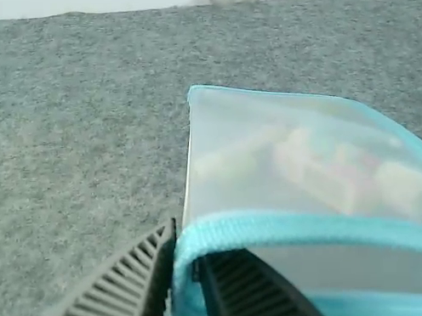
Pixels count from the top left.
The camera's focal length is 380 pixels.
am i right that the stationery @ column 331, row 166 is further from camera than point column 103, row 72 nope
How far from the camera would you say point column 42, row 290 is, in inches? 8.1 in
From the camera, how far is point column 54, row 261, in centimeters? 21.6 cm
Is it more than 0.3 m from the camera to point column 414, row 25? yep
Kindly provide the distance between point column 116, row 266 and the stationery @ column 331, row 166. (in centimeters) 14.7 cm
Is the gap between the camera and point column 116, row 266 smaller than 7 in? yep
